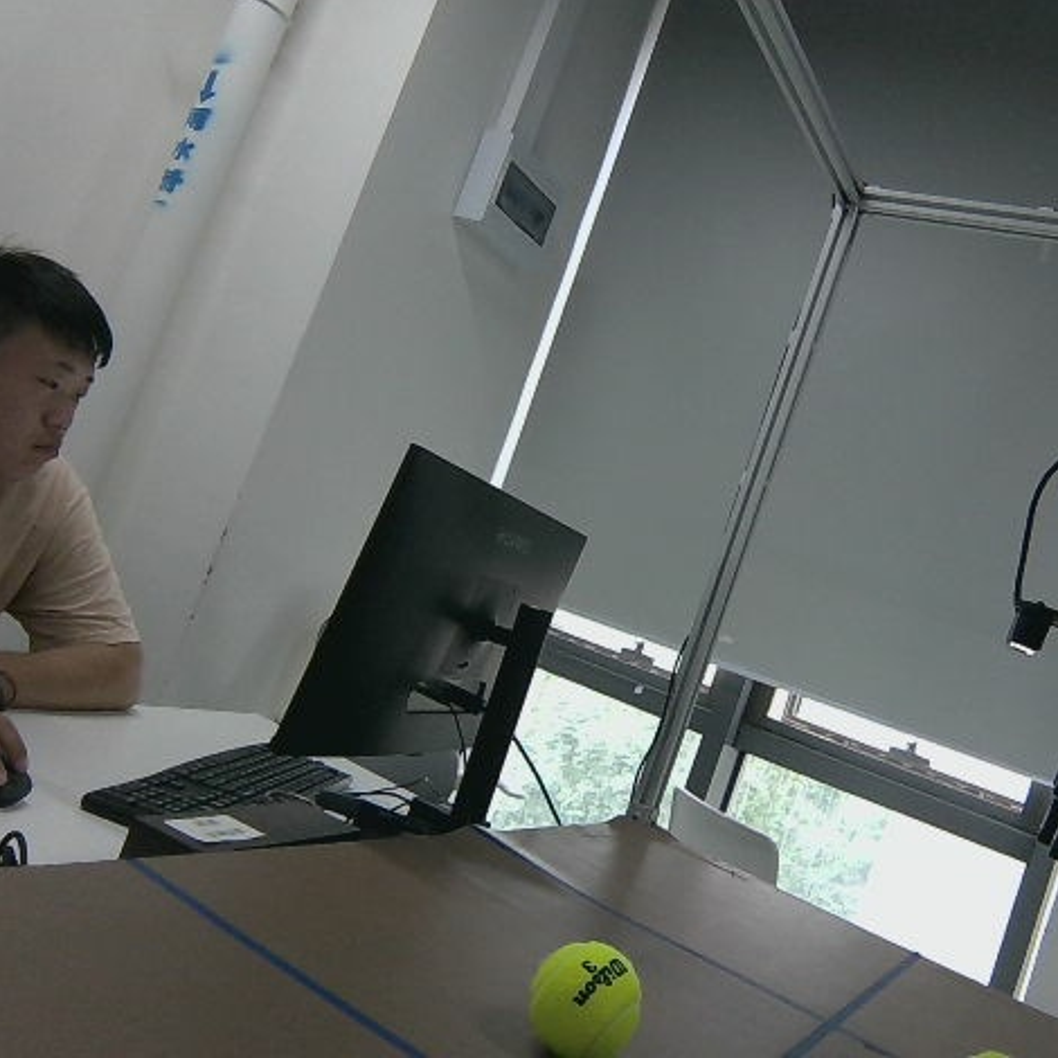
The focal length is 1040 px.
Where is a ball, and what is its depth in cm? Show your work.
Location: (584, 984)
Opposite edges: (530, 999), (640, 999)
Size in the image = 640 - 530 = 110 px
Physical size ≈ 6.7 cm
Depth = focal length * physical size / size in the image = 1040 * 6.7 / 110 = 63.3 cm
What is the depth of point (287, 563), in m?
2.345
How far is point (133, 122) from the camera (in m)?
2.258
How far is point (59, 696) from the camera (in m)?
1.321
